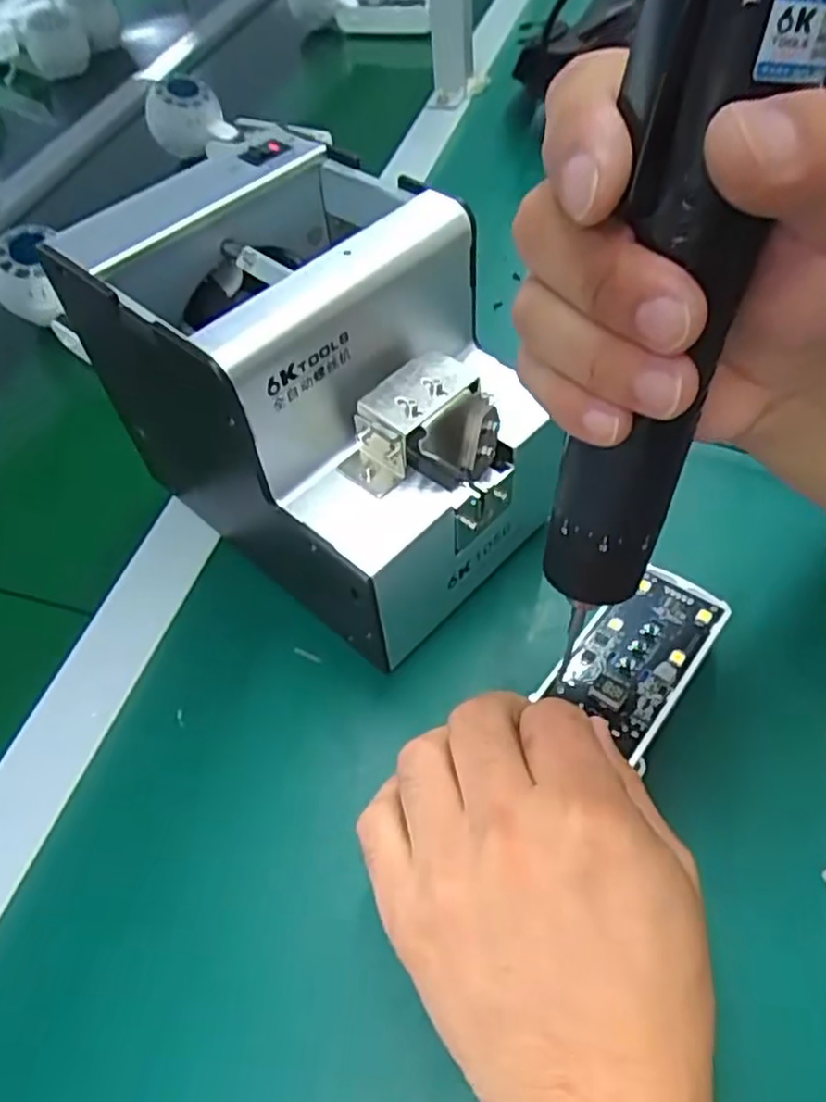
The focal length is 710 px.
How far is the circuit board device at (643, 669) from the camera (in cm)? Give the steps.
Opposite edges: (728, 603), (623, 756)
True span ~ 7.6 cm
Span in the image = sqrt((728 - 623)**2 + (756 - 603)**2) = 186 px
Distance from the camera = focal length * true span / span in the image = 710 * 7.6 / 186 = 29.0 cm
